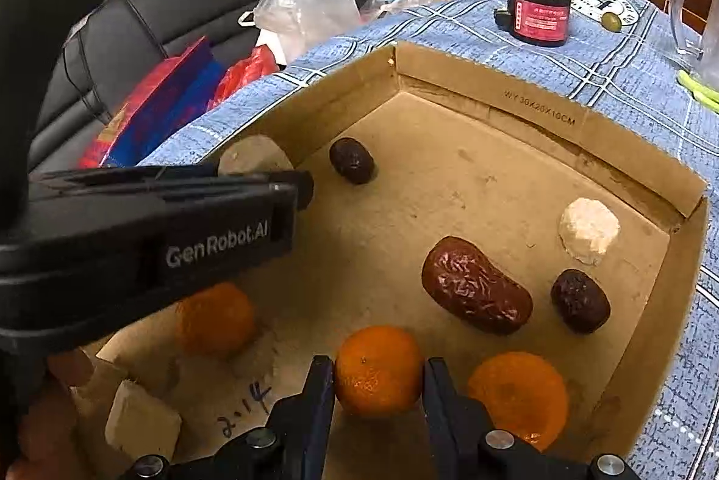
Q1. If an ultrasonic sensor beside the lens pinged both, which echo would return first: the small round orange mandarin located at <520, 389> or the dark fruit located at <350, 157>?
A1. the small round orange mandarin

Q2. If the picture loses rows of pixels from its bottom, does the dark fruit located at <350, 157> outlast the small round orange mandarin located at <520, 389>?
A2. yes

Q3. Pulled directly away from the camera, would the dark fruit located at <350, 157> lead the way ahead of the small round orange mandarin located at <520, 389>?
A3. yes

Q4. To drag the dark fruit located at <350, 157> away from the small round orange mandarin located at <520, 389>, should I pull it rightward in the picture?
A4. no

